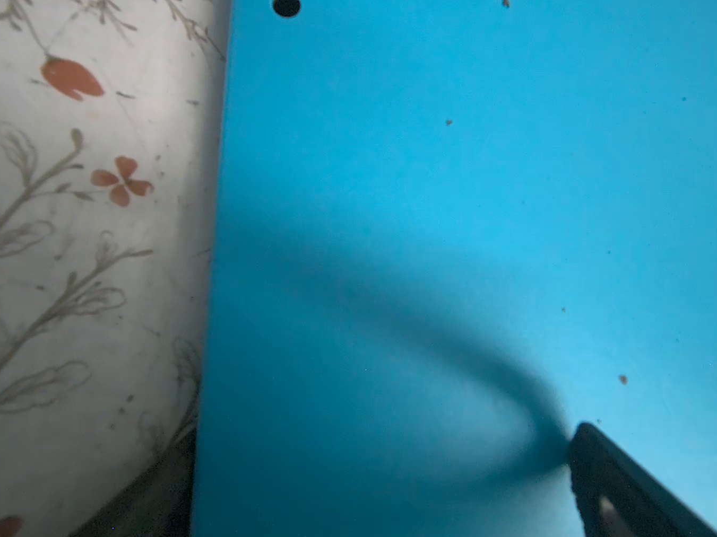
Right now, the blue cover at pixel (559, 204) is 78mm from the gripper tips.
